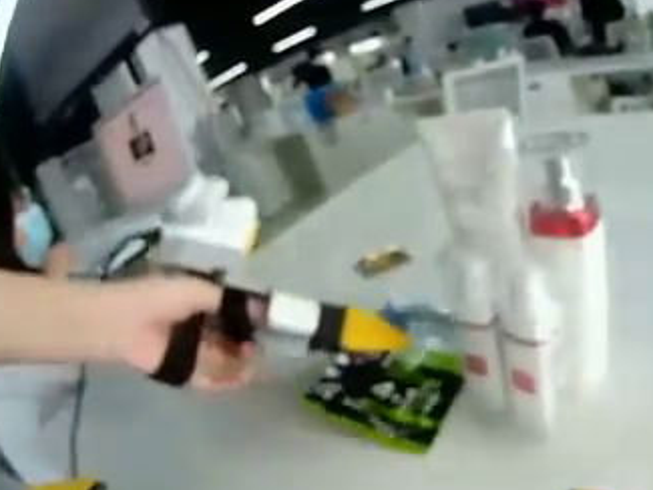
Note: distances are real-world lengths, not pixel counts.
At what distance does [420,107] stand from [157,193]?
2187 millimetres

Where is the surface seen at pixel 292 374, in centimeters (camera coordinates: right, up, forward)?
(-3.2, -12.0, 38.3)

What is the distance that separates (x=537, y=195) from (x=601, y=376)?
0.441 feet

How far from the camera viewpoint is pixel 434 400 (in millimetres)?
282

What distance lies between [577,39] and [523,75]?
96.79 inches

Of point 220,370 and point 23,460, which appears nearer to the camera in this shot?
point 220,370

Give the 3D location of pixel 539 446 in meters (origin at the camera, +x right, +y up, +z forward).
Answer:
(0.130, -0.118, 0.214)

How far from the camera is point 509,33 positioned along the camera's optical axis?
3.982 metres

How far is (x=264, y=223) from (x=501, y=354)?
3.573 meters

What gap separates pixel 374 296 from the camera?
0.464m

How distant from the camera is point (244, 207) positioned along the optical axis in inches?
12.27

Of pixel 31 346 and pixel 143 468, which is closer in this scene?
pixel 31 346

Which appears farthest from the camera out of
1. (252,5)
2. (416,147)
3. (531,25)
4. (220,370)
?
(252,5)

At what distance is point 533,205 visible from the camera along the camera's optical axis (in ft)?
0.703

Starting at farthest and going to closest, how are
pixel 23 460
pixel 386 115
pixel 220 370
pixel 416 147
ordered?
pixel 386 115 > pixel 416 147 > pixel 23 460 > pixel 220 370

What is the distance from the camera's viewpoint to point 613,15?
117.51 inches

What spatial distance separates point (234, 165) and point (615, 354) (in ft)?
12.171

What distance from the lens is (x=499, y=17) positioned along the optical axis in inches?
156.59

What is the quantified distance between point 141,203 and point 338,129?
2.283 meters

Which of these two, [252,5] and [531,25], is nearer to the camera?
[531,25]

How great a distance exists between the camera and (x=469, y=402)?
27.1 cm

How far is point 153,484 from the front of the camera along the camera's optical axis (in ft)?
0.978

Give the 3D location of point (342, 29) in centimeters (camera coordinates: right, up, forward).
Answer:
(19.6, 259.2, 463.3)
